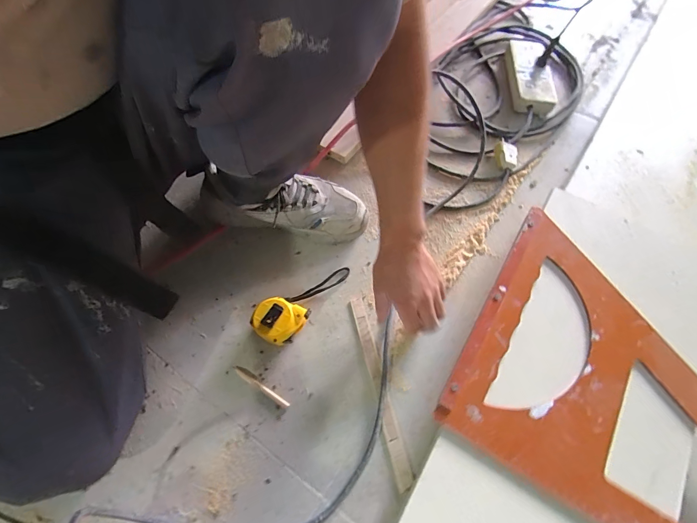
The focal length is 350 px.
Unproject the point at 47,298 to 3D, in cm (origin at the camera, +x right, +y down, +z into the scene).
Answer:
(-30.3, 3.7, 34.9)

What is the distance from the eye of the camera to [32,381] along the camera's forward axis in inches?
13.05

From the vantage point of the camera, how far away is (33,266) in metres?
0.343

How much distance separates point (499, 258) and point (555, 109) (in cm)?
38.1

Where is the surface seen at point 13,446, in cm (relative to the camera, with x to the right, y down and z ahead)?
(-31.1, 17.2, 32.2)

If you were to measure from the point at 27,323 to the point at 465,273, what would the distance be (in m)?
0.536

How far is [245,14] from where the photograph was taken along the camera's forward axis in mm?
157

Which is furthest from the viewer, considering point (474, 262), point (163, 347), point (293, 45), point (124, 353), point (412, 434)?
point (474, 262)

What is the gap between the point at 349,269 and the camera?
0.546 meters

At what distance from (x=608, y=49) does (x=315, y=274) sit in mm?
849

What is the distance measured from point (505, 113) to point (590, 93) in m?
0.206

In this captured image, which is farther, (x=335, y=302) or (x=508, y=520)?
(x=335, y=302)

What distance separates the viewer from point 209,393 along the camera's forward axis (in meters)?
0.467

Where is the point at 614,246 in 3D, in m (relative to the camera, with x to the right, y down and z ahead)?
(0.413, -0.023, 0.537)

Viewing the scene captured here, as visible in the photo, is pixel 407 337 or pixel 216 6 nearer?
pixel 216 6

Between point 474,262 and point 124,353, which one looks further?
point 474,262

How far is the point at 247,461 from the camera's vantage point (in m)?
0.433

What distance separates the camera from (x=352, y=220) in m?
0.543

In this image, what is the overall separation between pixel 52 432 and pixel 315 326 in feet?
0.992

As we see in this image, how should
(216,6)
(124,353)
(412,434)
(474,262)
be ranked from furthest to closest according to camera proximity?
(474,262), (412,434), (124,353), (216,6)

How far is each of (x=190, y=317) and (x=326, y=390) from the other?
0.751 feet

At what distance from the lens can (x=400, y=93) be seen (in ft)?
1.145

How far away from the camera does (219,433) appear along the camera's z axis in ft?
1.464
